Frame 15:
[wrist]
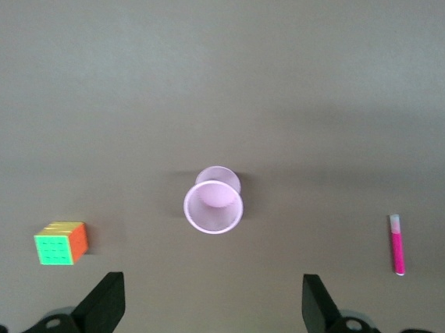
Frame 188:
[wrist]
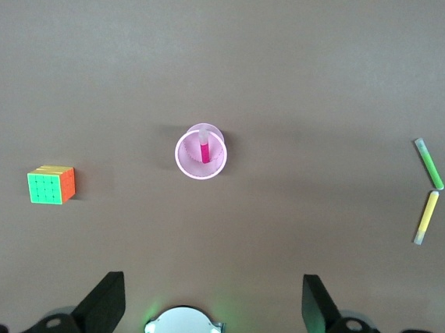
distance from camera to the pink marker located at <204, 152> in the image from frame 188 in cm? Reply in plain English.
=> Roughly 57.6 cm from the viewpoint.
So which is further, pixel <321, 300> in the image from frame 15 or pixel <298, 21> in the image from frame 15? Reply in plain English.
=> Pixel <298, 21> in the image from frame 15 is the more distant one.
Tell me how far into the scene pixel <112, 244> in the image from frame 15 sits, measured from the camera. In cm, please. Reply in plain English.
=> About 60.9 cm from the camera.
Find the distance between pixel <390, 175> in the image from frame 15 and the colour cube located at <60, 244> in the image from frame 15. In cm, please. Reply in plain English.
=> approx 61.1 cm
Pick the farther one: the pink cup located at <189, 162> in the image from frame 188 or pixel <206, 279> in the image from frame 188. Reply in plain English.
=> Probably pixel <206, 279> in the image from frame 188.
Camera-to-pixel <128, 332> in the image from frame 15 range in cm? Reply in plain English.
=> Close to 66.2 cm.
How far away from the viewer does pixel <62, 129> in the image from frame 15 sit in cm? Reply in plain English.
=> The depth is 55.4 cm.
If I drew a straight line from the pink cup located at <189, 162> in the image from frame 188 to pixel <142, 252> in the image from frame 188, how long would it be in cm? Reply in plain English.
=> ~25.6 cm
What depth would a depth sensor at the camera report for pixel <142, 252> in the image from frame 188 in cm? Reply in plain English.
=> Roughly 69.3 cm.
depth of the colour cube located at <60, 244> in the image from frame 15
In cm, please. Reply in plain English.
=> 54.5 cm.
